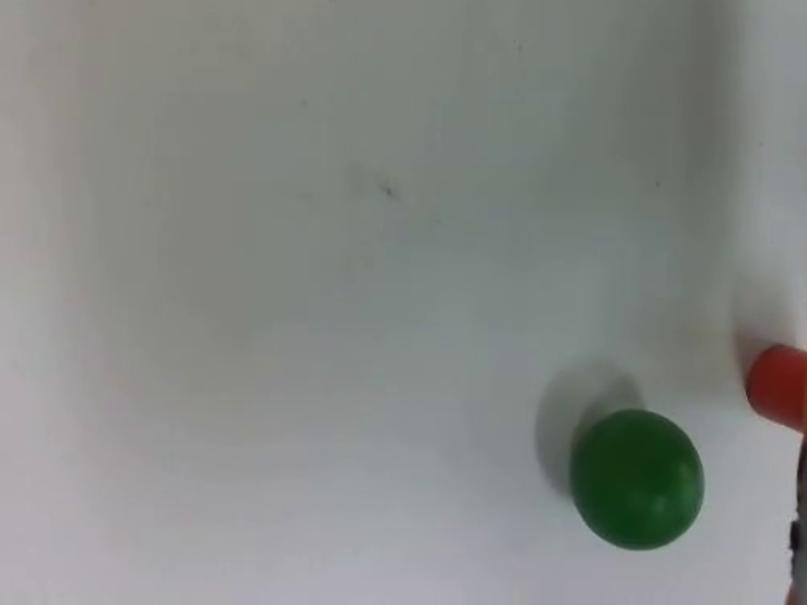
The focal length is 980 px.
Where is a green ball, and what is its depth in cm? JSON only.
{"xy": [636, 480], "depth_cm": 30.6}
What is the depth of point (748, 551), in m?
0.098
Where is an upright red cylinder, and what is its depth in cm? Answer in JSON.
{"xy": [775, 379], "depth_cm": 35.3}
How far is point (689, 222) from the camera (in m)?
0.347
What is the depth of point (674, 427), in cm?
32.4
